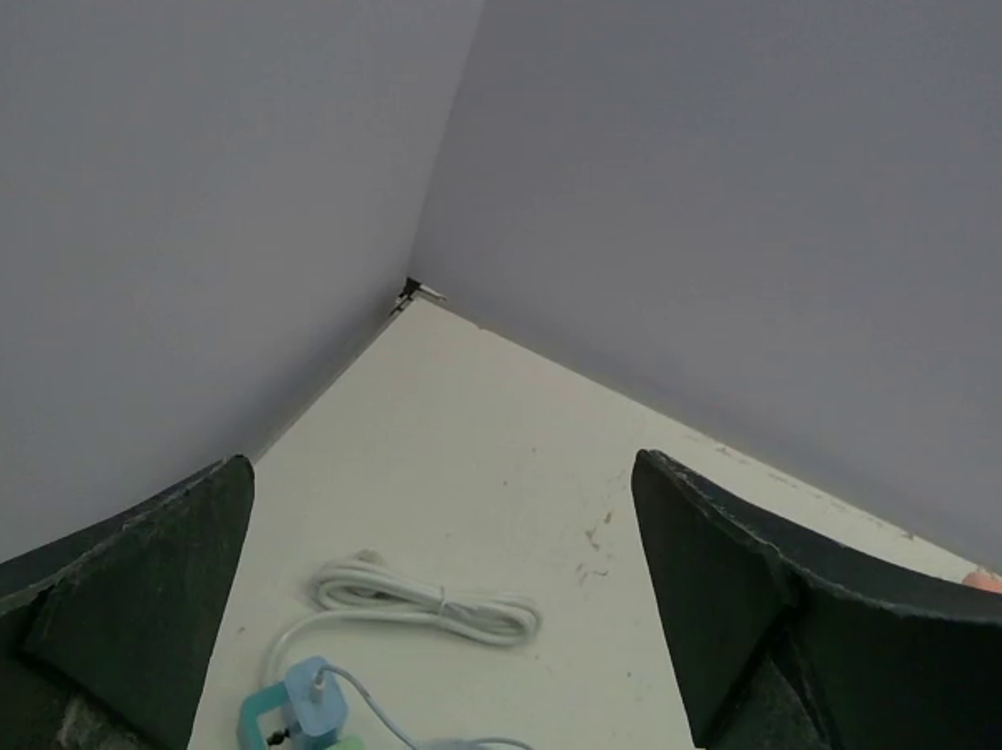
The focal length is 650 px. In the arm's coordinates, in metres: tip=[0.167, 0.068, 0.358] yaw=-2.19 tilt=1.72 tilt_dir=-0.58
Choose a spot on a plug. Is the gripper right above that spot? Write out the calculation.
Plug: at (315, 694)
Going straight down, the gripper lands: below the picture
Gap right in the picture ≈ -0.006 m
Gap up in the picture ≈ 0.065 m
Picture right, in the arm's axes = (cos(yaw), sin(yaw)) = (cos(-2.19), sin(-2.19)) = (-0.580, -0.814)
Picture up, in the arm's axes = (-sin(yaw), cos(yaw)) = (0.814, -0.580)
Move = gap right × picture right + gap up × picture up = -0.006 × (-0.580, -0.814) + 0.065 × (0.814, -0.580) = (0.056, -0.033) m
New position = tip + move = (0.167, 0.068) + (0.056, -0.033) = (0.223, 0.035) m
Length of the move = √(0.056² + (-0.033)²) = 0.065 m
Lined up (within 0.02 m)? 0.065 ≥ 0.02, so no
